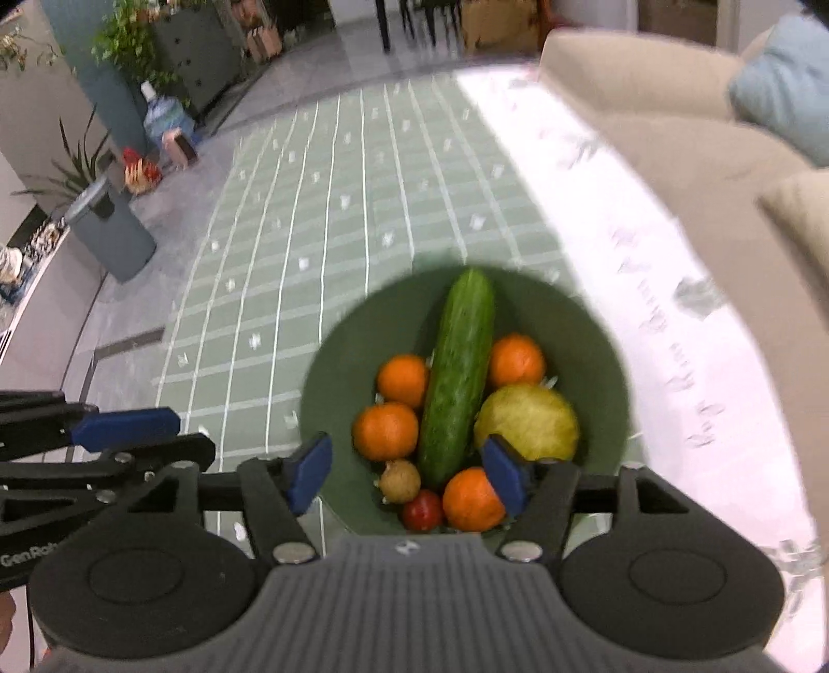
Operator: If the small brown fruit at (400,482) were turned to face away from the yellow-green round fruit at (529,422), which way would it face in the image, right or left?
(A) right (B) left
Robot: B
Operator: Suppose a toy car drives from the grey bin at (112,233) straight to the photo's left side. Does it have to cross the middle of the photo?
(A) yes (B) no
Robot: B
